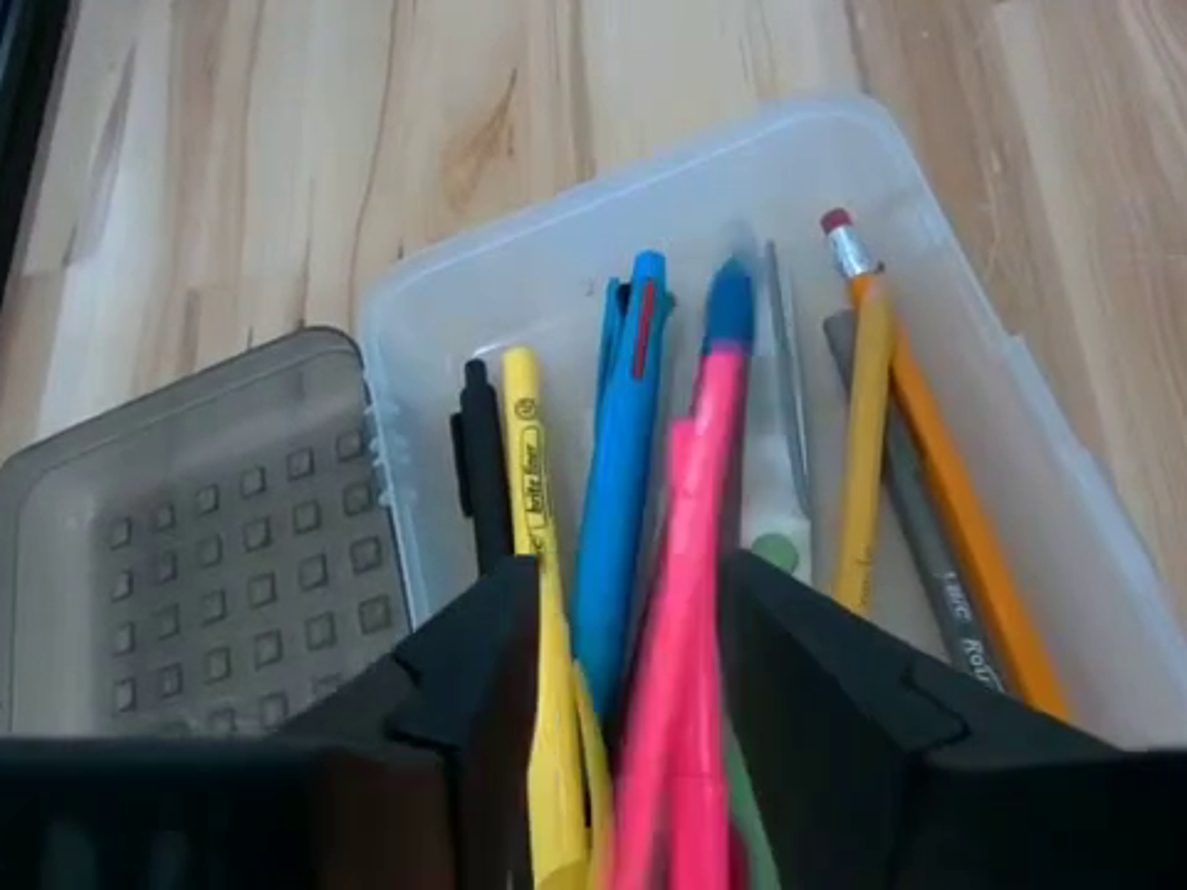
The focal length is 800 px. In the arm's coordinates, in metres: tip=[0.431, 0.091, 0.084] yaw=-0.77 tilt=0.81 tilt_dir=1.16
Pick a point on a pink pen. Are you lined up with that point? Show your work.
Pink pen: pixel (683, 621)
Going straight down, the gripper lands at: (732, 669)
Gap right in the picture ~ -0.006 m
Gap up in the picture ~ 0.007 m
Picture right, in the arm's axes = (cos(yaw), sin(yaw)) = (cos(-0.77), sin(-0.77)) = (0.718, -0.696)
Picture up, in the arm's axes = (-sin(yaw), cos(yaw)) = (0.696, 0.718)
Move = gap right * picture right + gap up * picture up = -0.006 * (0.718, -0.696) + 0.007 * (0.696, 0.718) = (0.001, 0.009) m
Target = tip + move = (0.431, 0.091) + (0.001, 0.009) = (0.432, 0.100) m
Length of the move = sqrt(0.001**2 + 0.009**2) = 0.009 m
Lined up (within 0.02 m)? 0.009 < 0.02, so yes
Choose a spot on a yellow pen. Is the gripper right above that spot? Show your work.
Yellow pen: pixel (532, 530)
Going straight down, the gripper lands at: (732, 669)
Gap right in the picture ~ -0.039 m
Gap up in the picture ~ 0.030 m
Picture right, in the arm's axes = (cos(yaw), sin(yaw)) = (cos(-0.77), sin(-0.77)) = (0.718, -0.696)
Picture up, in the arm's axes = (-sin(yaw), cos(yaw)) = (0.696, 0.718)
Move = gap right * picture right + gap up * picture up = -0.039 * (0.718, -0.696) + 0.030 * (0.696, 0.718) = (-0.007, 0.049) m
Target = tip + move = (0.431, 0.091) + (-0.007, 0.049) = (0.424, 0.140) m
Length of the move = sqrt((-0.007)**2 + 0.049**2) = 0.049 m
Lined up (within 0.02 m)? 0.049 >= 0.02, so no
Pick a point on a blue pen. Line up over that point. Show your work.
Blue pen: pixel (621, 470)
Going straight down, the gripper lands at: (732, 669)
Gap right in the picture ~ -0.018 m
Gap up in the picture ~ 0.043 m
Picture right, in the arm's axes = (cos(yaw), sin(yaw)) = (cos(-0.77), sin(-0.77)) = (0.718, -0.696)
Picture up, in the arm's axes = (-sin(yaw), cos(yaw)) = (0.696, 0.718)
Move = gap right * picture right + gap up * picture up = -0.018 * (0.718, -0.696) + 0.043 * (0.696, 0.718) = (0.017, 0.043) m
Target = tip + move = (0.431, 0.091) + (0.017, 0.043) = (0.448, 0.134) m
Length of the move = sqrt(0.017**2 + 0.043**2) = 0.046 m
Lined up before moving (within 0.02 m)? 0.046 >= 0.02, so no
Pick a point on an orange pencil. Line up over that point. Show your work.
Orange pencil: pixel (958, 490)
Going straight down, the gripper lands at: (732, 669)
Gap right in the picture ~ 0.051 m
Gap up in the picture ~ 0.031 m
Picture right, in the arm's axes = (cos(yaw), sin(yaw)) = (cos(-0.77), sin(-0.77)) = (0.718, -0.696)
Picture up, in the arm's axes = (-sin(yaw), cos(yaw)) = (0.696, 0.718)
Move = gap right * picture right + gap up * picture up = 0.051 * (0.718, -0.696) + 0.031 * (0.696, 0.718) = (0.058, -0.013) m
Target = tip + move = (0.431, 0.091) + (0.058, -0.013) = (0.489, 0.078) m
Length of the move = sqrt(0.058**2 + (-0.013)**2) = 0.059 m
Lined up before moving (within 0.02 m)? 0.059 >= 0.02, so no
